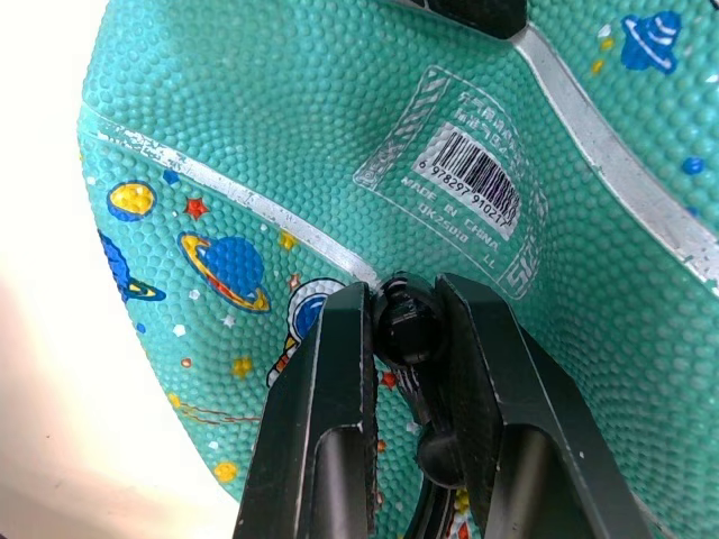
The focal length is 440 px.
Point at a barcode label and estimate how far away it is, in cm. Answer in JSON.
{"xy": [453, 162], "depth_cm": 10.2}
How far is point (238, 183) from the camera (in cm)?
9.7
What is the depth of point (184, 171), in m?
0.092
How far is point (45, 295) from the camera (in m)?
0.135
